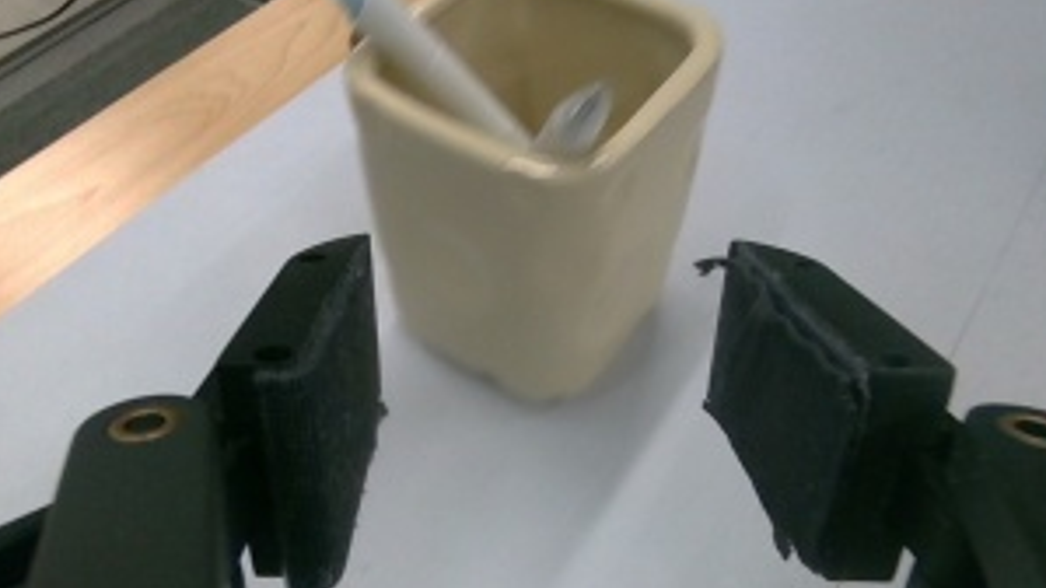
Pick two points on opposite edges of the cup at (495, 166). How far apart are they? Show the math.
Actual size ≈ 9.8 cm
Edge pixels: (359, 132), (681, 213)
Apparent size = √((681 − 359)² + (213 − 132)²) = 332 px
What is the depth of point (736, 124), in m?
0.34
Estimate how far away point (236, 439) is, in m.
0.09
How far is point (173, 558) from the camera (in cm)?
6.1
